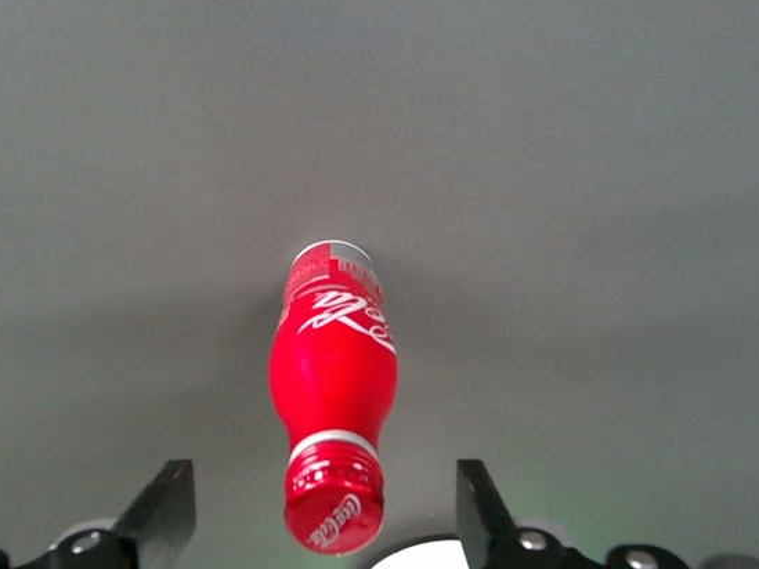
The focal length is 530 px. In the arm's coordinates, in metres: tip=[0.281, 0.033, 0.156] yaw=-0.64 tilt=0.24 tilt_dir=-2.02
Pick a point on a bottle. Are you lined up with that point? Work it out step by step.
Bottle: at (335, 361)
Spot straight below the gripper: (318, 476)
Error right in the picture ~ 0.006 m
Error up in the picture ~ 0.018 m
Picture right, in the arm's axes = (cos(yaw), sin(yaw)) = (cos(-0.64), sin(-0.64)) = (0.802, -0.597)
Picture up, in the arm's axes = (-sin(yaw), cos(yaw)) = (0.597, 0.802)
Move = error right * picture right + error up * picture up = 0.006 * (0.802, -0.597) + 0.018 * (0.597, 0.802) = (0.016, 0.011) m
Target = tip + move = (0.281, 0.033) + (0.016, 0.011) = (0.297, 0.044) m
Length of the move = sqrt(0.016**2 + 0.011**2) = 0.019 m
Lined up (within 0.02 m)? 0.019 < 0.02, so yes
